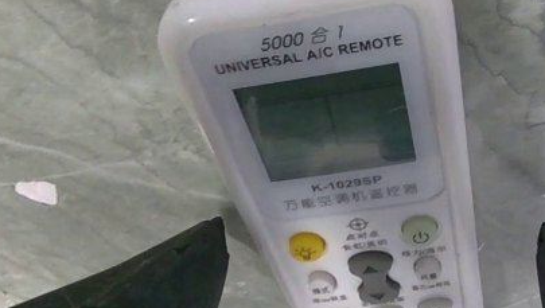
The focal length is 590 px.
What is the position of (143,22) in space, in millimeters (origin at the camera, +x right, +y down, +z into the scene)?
(-25, -26, 123)

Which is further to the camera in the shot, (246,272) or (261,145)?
(246,272)

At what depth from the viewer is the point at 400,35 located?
3.64 inches

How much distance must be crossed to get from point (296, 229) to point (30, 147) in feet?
0.22

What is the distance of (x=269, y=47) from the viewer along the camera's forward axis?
0.10 m

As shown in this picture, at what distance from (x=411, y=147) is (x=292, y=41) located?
0.03 m

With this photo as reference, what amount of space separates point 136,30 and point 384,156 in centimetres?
5.6

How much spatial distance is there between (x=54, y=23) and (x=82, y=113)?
0.02 metres

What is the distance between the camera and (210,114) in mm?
108

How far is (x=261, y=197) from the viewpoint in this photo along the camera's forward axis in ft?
0.40

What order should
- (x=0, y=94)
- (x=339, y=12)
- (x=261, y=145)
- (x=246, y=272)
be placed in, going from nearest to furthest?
(x=339, y=12)
(x=261, y=145)
(x=0, y=94)
(x=246, y=272)

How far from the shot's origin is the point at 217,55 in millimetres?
100

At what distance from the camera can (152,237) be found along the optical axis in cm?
16.8

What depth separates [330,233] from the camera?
0.413ft

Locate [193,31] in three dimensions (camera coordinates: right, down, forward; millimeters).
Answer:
(-12, -19, 98)

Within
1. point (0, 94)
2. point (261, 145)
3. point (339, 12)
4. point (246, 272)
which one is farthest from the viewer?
point (246, 272)

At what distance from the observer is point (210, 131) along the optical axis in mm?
111

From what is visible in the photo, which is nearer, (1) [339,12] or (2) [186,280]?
(1) [339,12]

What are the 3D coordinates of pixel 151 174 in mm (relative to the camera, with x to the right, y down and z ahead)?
(-28, 5, 152)

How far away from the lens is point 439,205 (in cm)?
11.7

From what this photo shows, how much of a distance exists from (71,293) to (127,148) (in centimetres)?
4.9

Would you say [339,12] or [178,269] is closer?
[339,12]
